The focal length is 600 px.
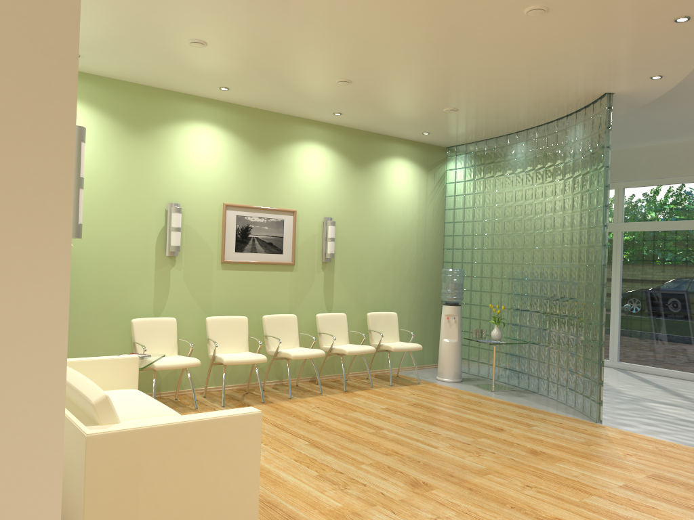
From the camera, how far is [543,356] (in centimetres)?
734

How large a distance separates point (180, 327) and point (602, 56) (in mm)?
4967

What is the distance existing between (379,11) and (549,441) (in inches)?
153

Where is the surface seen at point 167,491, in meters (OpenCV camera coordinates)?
(-0.85, 1.09, 2.83)

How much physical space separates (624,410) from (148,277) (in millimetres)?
5430

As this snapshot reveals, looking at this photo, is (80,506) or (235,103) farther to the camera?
(235,103)

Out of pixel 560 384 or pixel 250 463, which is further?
pixel 560 384

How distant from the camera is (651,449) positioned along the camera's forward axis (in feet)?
17.1

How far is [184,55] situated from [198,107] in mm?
1369

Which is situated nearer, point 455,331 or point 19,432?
point 19,432

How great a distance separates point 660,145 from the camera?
358 inches

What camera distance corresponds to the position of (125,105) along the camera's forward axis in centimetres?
627

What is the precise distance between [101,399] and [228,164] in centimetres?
459

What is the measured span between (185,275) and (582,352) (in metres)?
4.44

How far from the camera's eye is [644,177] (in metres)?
9.28

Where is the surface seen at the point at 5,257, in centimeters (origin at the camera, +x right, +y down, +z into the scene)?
(-116, -1, 204)

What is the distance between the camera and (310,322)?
7714 mm

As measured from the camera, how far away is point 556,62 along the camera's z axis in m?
5.26

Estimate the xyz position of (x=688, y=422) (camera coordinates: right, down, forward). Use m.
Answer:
(3.55, 1.69, 6.26)

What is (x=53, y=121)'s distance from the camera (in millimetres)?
2125

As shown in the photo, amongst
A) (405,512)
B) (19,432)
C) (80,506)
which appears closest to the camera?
(19,432)

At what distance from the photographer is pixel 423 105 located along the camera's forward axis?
6.83 meters

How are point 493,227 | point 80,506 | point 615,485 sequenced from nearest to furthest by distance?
point 80,506 < point 615,485 < point 493,227
